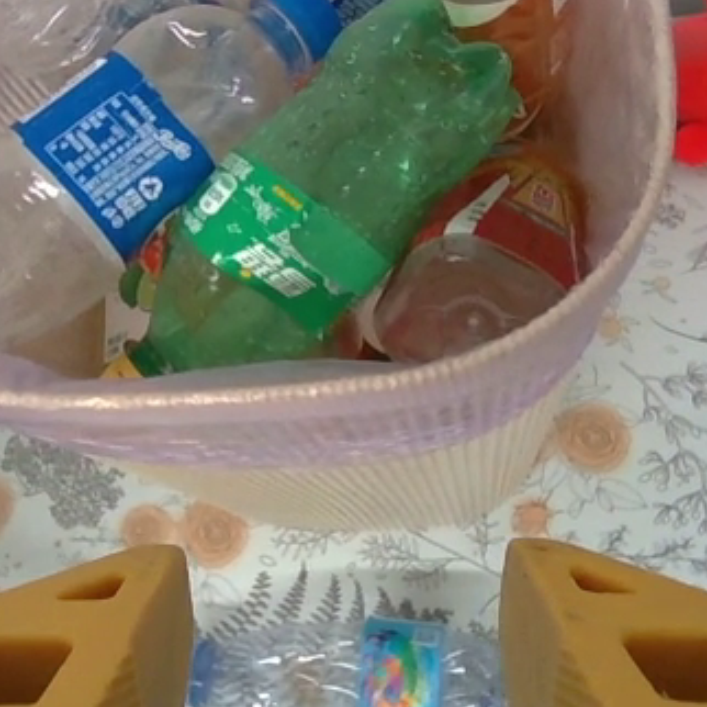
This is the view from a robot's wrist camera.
### Scanning the photo from right to left, which object comes up first: the green bottle at [306, 216] or the blue label at [106, 139]?
(A) the blue label
(B) the green bottle
(B)

### Suppose a camera move to centre the blue label at [106, 139] is too large. Which side of centre will the blue label at [106, 139] end up on, right or left?
(A) left
(B) right
(B)

